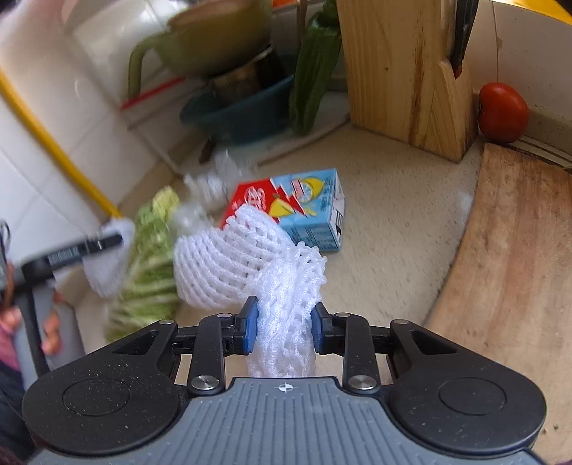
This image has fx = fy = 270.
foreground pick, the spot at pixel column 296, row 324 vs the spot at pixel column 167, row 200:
spot at pixel column 296, row 324
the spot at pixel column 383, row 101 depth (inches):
10
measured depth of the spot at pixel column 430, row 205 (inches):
9
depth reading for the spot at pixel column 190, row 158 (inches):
17
